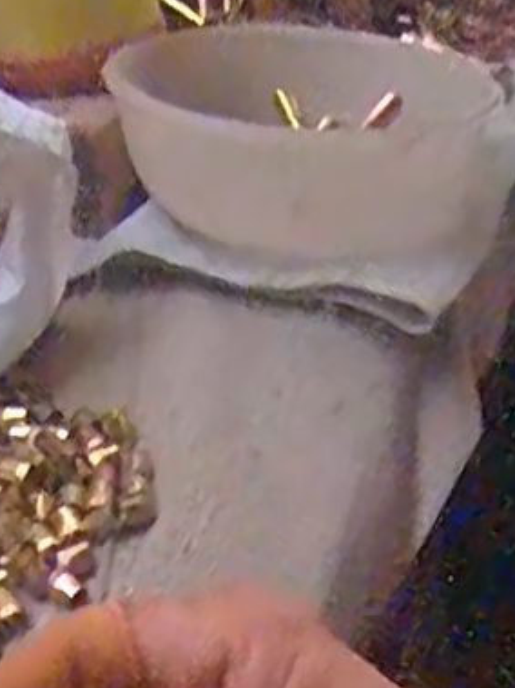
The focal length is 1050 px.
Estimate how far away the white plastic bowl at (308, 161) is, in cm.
45.3
